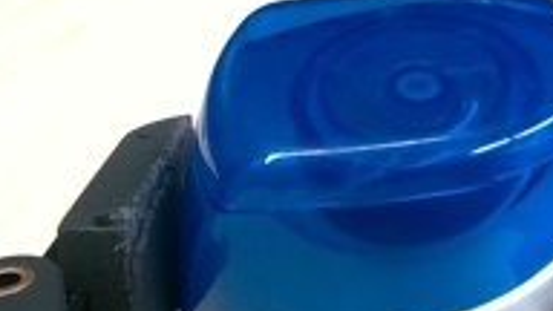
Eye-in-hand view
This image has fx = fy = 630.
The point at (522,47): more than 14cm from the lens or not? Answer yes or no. No.
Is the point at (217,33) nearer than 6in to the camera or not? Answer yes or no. No.
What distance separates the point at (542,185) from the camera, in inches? 2.7in.
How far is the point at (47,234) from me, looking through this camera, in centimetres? 28.3cm.
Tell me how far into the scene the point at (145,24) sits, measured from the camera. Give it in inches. 15.1in.
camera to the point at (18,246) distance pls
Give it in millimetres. 278mm.
